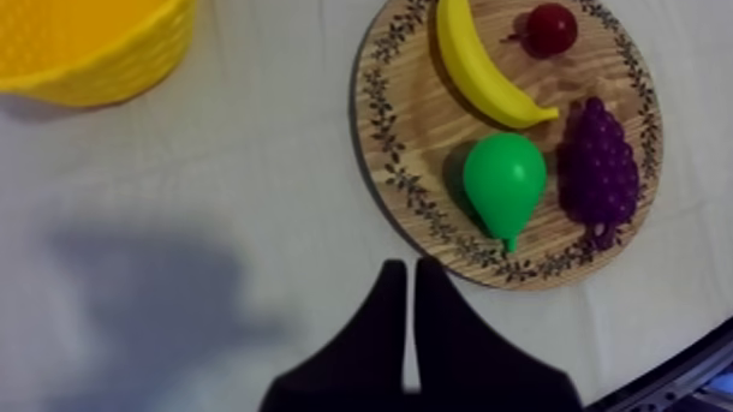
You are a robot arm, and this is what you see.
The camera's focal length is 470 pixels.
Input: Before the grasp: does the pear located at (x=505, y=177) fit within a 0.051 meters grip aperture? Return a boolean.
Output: False
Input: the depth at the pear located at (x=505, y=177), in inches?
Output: Approximately 14.6 inches.
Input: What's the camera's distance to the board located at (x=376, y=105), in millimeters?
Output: It's about 403 millimeters away.
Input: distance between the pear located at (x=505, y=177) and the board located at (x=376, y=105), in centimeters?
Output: It comes to 12.7 centimeters.
